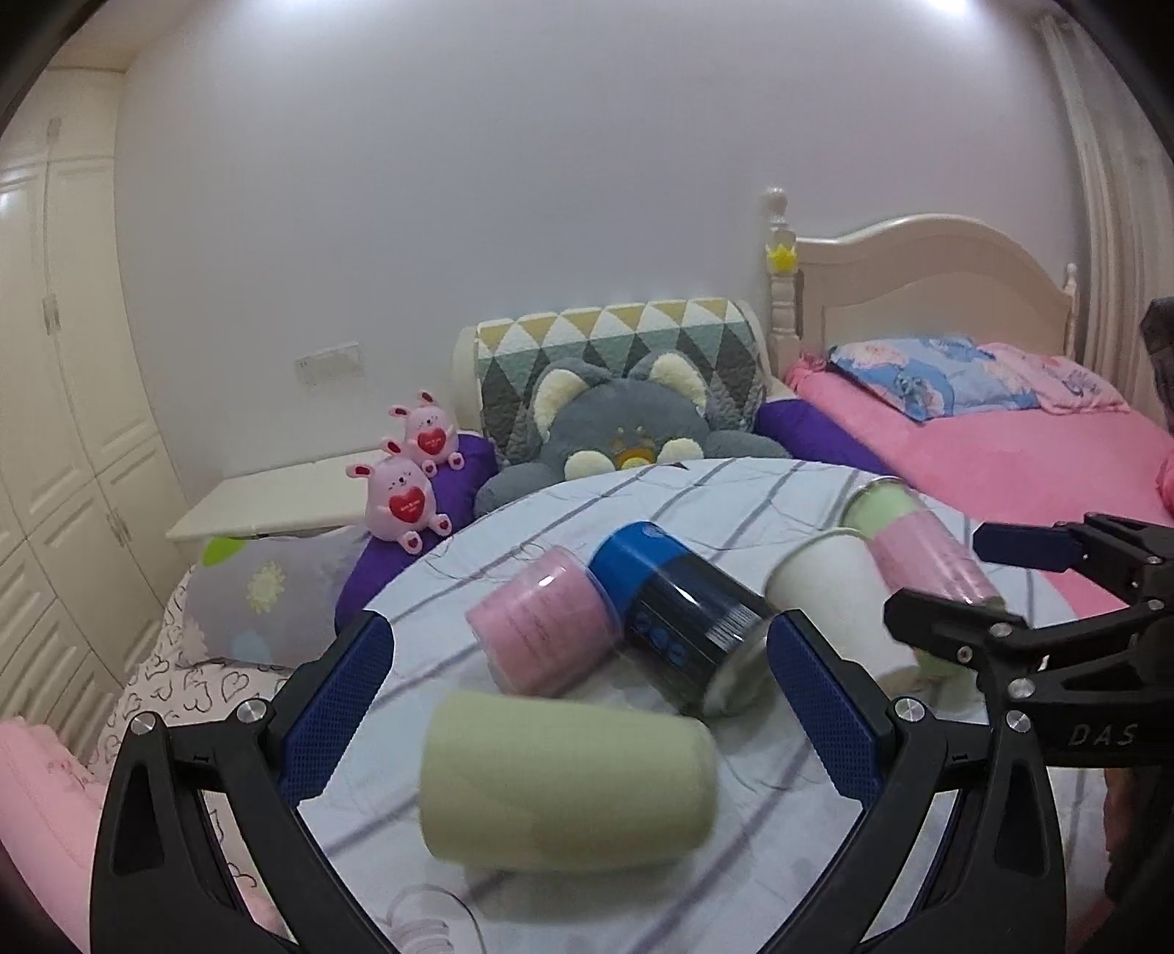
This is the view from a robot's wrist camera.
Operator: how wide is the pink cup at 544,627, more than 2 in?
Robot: Yes.
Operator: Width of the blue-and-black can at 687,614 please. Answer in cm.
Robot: 6.2
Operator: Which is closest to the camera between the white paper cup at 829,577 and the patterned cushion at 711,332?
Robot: white paper cup
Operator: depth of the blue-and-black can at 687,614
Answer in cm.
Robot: 20.8
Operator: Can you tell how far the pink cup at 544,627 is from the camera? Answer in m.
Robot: 0.225
